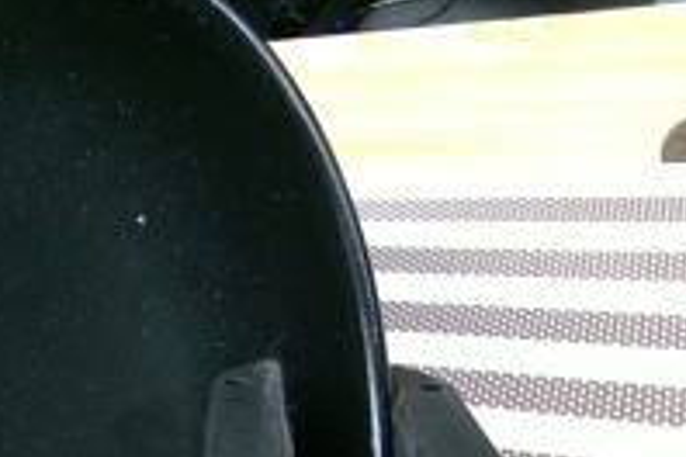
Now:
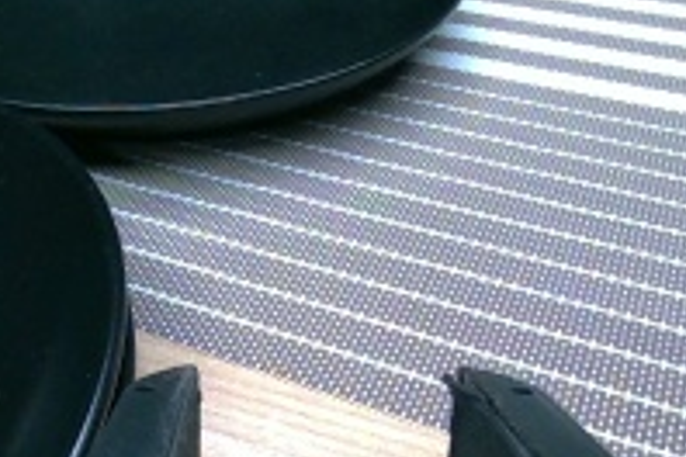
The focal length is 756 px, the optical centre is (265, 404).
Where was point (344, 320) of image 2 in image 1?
out of view
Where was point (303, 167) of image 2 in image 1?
out of view
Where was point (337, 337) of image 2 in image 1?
out of view
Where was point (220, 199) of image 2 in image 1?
out of view
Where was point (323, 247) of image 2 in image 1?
out of view
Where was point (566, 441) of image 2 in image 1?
on the gripper
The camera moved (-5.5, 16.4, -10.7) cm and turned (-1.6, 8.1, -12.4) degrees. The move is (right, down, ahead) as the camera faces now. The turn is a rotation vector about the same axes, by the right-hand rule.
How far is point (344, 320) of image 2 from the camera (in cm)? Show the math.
Same point in image 1: out of view, so can't triangulate
Depth: about 18.6 cm
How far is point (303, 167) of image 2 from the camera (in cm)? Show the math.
Same point in image 1: out of view, so can't triangulate
Depth: about 22.7 cm
